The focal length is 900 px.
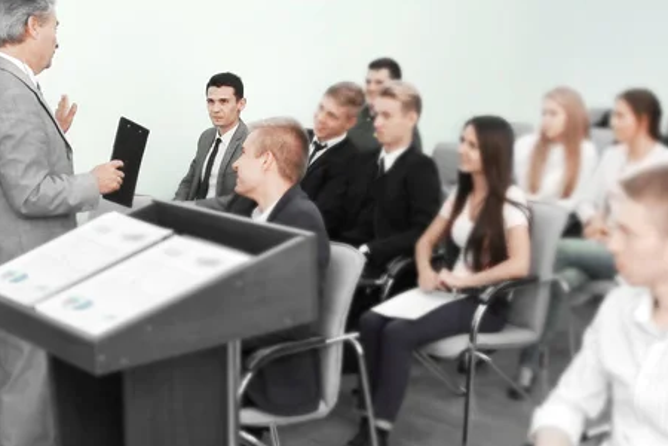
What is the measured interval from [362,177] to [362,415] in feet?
2.16

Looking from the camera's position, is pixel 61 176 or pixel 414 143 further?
pixel 61 176

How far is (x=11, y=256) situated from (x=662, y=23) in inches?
76.2

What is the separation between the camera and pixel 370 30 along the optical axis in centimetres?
228

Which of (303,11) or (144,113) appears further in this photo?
(144,113)

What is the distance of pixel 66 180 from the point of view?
2643 millimetres

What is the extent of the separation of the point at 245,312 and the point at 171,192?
1293mm

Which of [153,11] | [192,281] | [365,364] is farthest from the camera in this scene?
[153,11]

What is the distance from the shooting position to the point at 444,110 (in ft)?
6.66

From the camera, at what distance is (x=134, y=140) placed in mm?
3134

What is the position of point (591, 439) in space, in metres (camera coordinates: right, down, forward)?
(0.51, 0.42, 1.80)

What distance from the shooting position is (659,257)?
1.53 metres

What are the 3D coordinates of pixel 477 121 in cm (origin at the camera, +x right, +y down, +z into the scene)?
(31, -22, 195)

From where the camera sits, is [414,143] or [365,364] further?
[365,364]

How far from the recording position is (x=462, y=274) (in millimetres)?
2112

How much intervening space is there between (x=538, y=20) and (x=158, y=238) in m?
0.94

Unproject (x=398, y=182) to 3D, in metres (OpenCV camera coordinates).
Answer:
(0.16, -0.10, 2.19)

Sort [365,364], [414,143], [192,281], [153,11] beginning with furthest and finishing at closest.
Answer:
[153,11], [365,364], [414,143], [192,281]

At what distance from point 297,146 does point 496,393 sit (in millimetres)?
1000

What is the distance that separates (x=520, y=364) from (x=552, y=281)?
0.77ft

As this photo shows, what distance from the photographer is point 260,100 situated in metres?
2.81

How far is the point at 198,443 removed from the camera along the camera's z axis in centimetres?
208

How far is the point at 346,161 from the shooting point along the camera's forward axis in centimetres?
248
